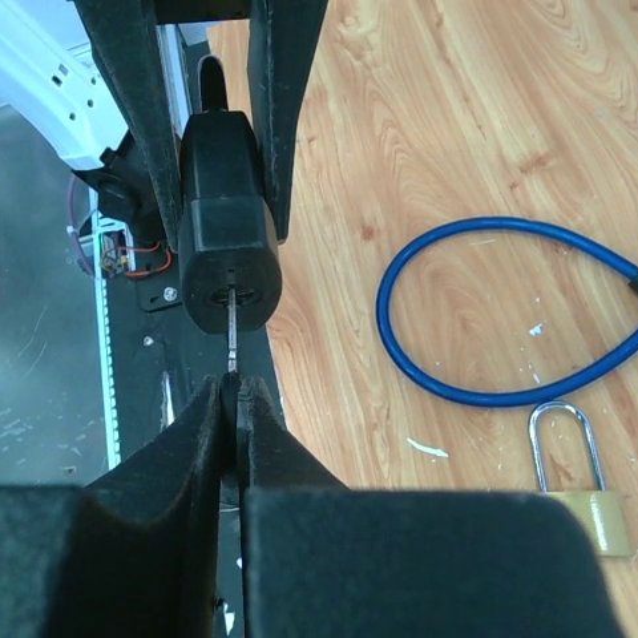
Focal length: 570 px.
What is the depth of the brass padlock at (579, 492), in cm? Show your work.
Real size: about 11.5 cm
Edges: (544, 403), (604, 555)
Size in pixels = sqrt((604 - 544)^2 + (555 - 403)^2) = 163 px
Distance from the camera = focal length * real size / size in pixels = 570 * 11.5 / 163 = 40.2 cm
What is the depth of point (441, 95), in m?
0.593
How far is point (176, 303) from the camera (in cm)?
56.6
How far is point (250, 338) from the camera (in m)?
0.544
